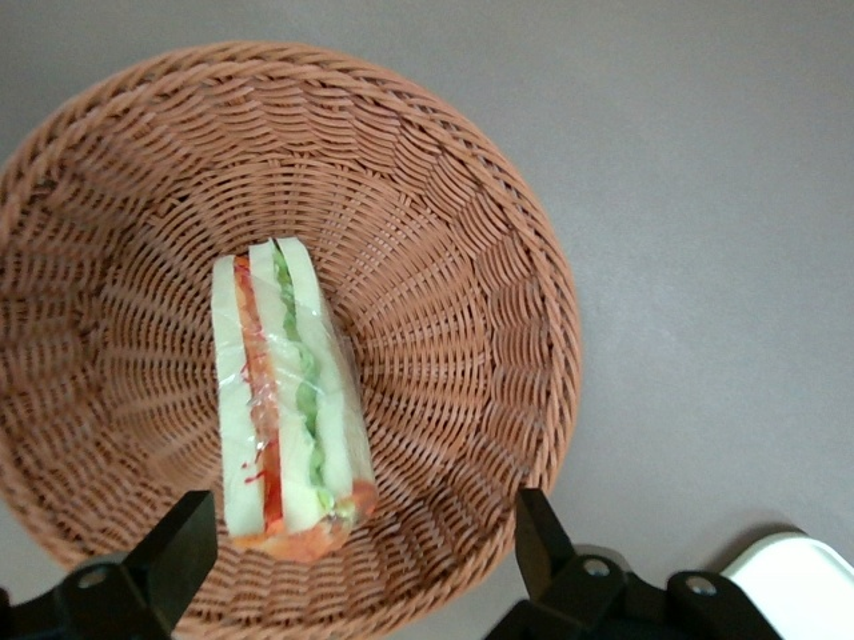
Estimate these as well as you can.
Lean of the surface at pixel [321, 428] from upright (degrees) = 40
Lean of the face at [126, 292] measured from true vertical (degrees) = 85
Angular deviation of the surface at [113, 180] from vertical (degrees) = 28
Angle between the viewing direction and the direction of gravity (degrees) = 9
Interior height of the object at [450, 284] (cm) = 4.3
